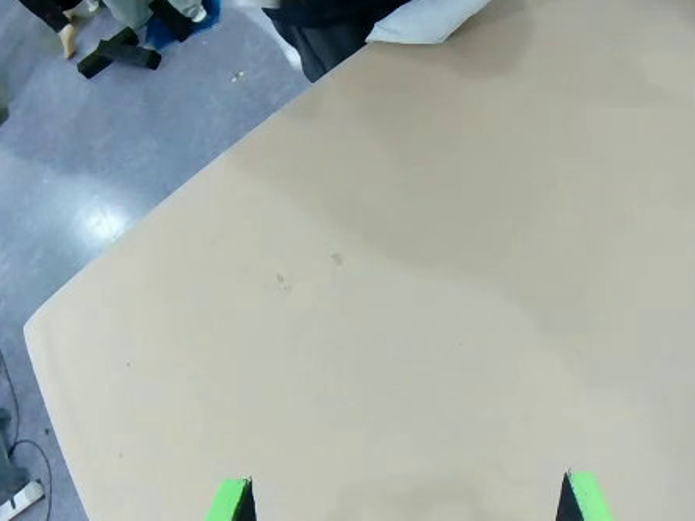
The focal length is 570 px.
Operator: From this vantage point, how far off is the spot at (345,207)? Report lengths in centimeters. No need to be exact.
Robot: Maybe 53 centimeters.
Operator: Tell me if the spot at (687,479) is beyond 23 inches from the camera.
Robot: No
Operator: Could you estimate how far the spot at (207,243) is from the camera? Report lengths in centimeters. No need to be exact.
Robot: About 57 centimeters from the camera.
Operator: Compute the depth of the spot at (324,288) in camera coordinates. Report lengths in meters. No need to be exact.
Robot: 0.51 meters from the camera.
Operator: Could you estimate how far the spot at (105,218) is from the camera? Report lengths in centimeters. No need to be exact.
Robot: 180 centimeters, roughly.
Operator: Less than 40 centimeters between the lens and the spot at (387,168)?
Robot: No
